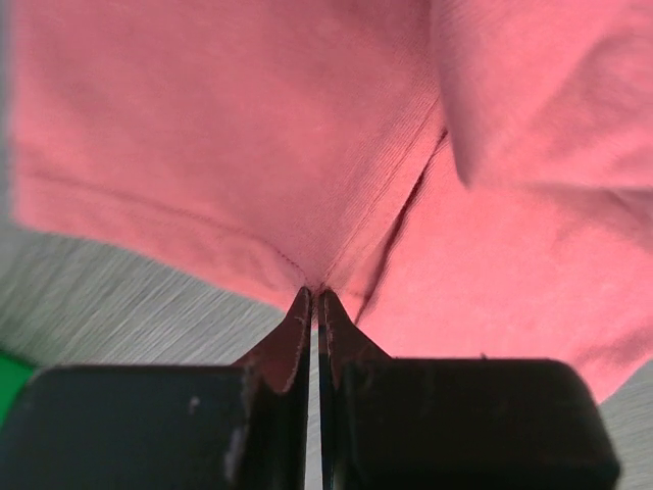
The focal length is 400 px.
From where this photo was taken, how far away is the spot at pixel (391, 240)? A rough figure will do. 15 cm
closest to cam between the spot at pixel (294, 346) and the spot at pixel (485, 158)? The spot at pixel (294, 346)
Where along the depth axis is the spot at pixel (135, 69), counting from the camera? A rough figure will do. 12 cm
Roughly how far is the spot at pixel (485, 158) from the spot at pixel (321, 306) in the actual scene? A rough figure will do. 7 cm
